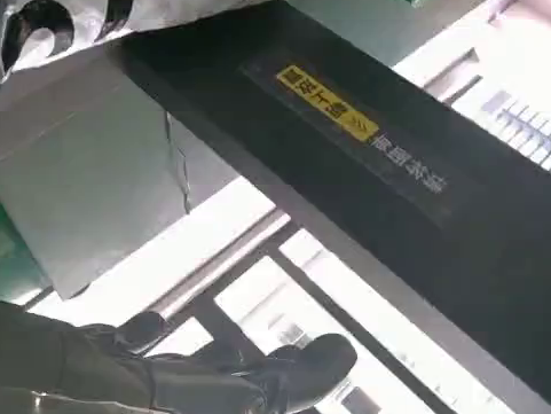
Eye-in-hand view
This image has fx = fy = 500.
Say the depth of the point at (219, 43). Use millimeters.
426 millimeters
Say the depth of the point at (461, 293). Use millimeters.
317 millimeters
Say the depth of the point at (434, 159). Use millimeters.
373 millimeters
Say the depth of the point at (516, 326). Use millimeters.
308 millimeters
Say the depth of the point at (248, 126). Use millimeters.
377 millimeters
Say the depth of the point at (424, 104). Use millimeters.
403 millimeters
